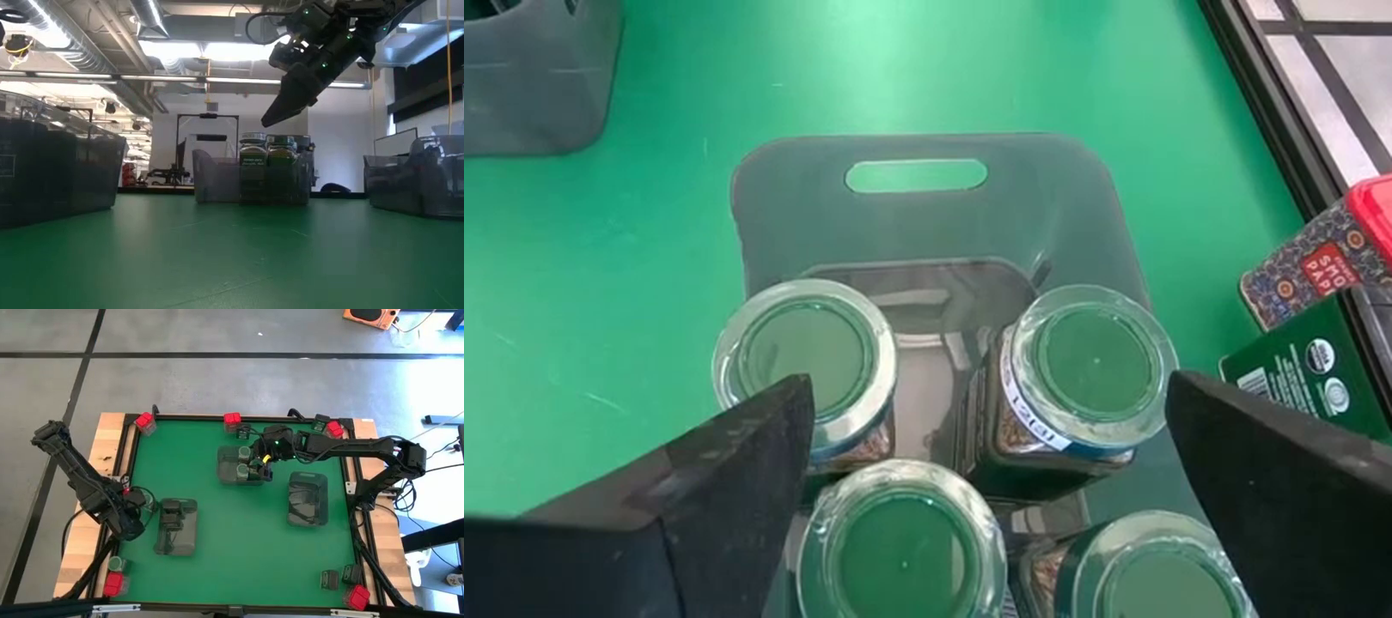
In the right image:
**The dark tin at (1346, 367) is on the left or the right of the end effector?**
right

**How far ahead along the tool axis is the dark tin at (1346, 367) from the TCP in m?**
about 0.084 m

